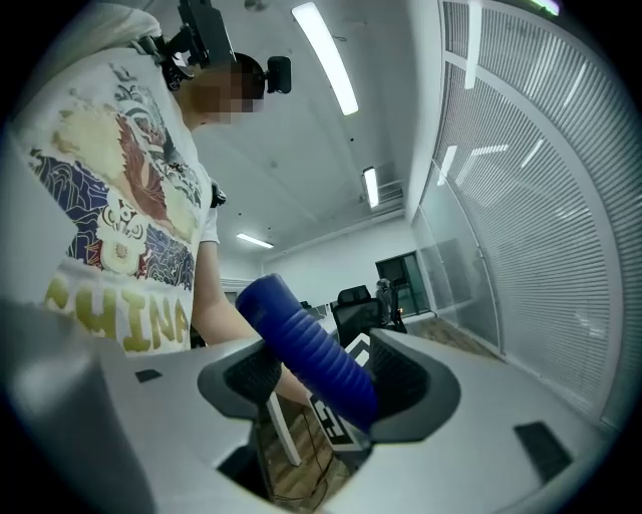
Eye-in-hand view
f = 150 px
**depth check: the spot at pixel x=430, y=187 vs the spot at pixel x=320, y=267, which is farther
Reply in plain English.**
When the spot at pixel x=430, y=187 and the spot at pixel x=320, y=267 are compared by camera distance, the farther is the spot at pixel x=320, y=267.

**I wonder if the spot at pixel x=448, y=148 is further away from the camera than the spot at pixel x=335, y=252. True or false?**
false

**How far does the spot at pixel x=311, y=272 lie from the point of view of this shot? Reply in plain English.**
In camera coordinates, the spot at pixel x=311, y=272 has a depth of 5.21m.

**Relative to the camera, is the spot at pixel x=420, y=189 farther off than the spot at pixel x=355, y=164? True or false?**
false

